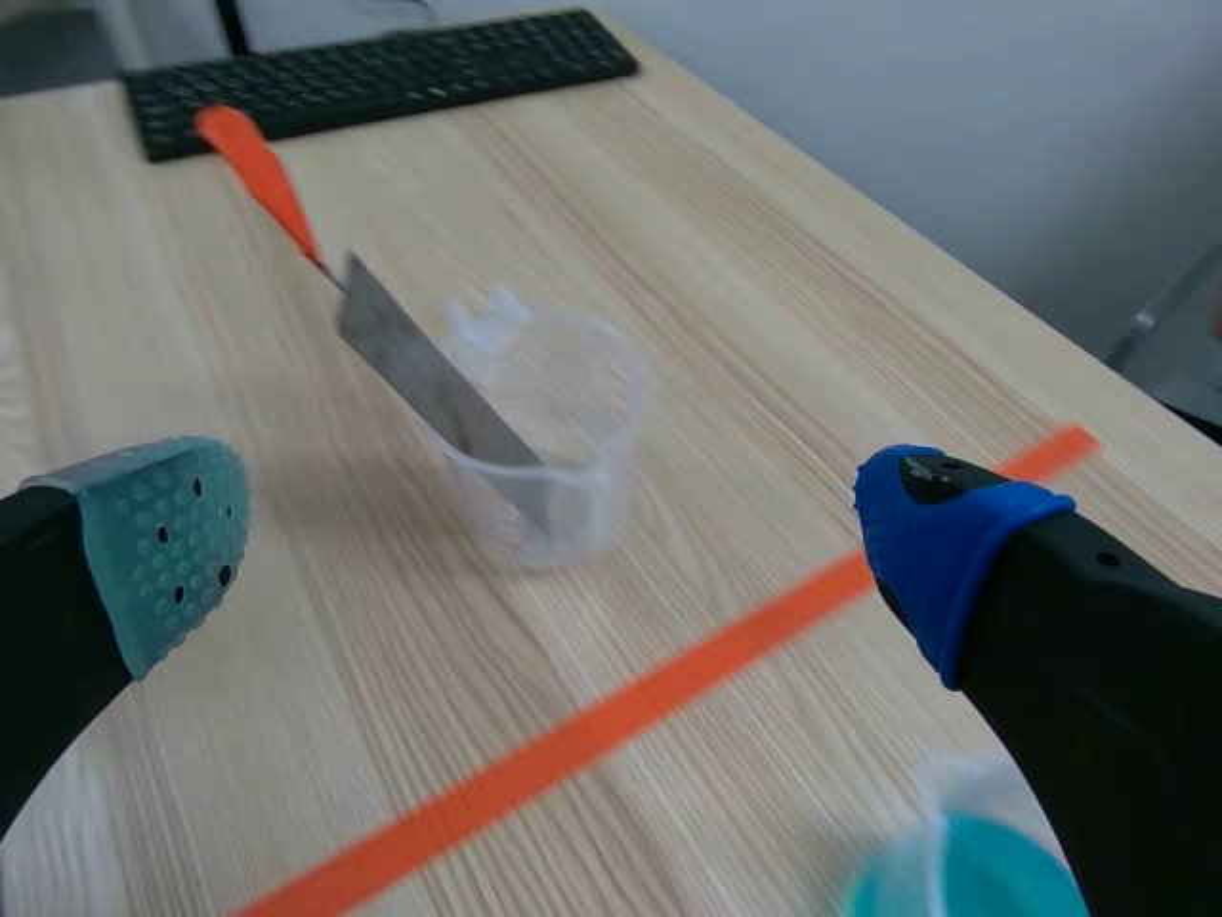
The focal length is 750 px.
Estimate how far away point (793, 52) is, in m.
0.762
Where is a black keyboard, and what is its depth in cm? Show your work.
Pixel: (329, 86)
Edges: (134, 118), (619, 45)
Size in pixels = sqrt((619 - 134)^2 + (118 - 45)^2) = 490 px
Actual size: about 40.4 cm
Distance = focal length * actual size / size in pixels = 750 * 40.4 / 490 = 61.8 cm
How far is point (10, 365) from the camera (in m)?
0.407
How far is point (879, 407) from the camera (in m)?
0.429
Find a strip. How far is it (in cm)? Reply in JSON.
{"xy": [596, 730], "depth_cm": 30.2}
